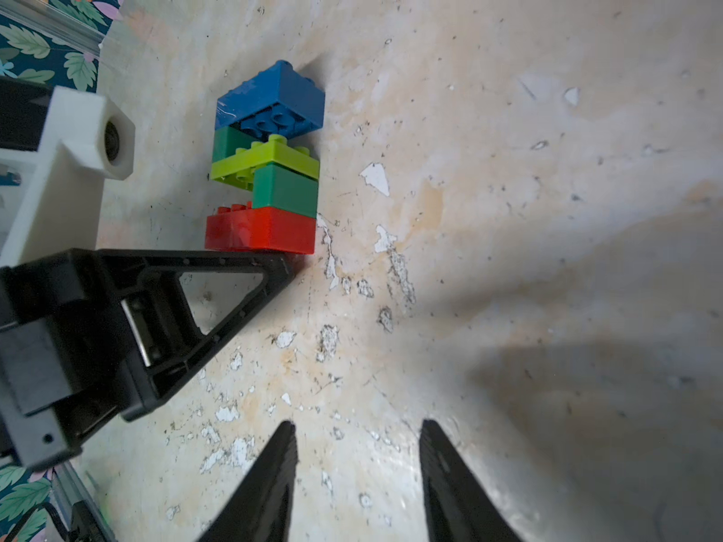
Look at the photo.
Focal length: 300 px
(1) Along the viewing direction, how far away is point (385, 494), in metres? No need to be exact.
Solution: 0.13 metres, roughly.
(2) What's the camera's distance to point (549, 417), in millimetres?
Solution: That's 97 millimetres.
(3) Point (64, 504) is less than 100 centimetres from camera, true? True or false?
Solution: true
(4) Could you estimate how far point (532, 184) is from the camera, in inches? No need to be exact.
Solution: Estimated at 4 inches.
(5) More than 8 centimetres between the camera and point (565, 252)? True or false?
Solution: true
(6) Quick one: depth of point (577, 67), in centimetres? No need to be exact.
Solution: The camera is 10 centimetres from point (577, 67).
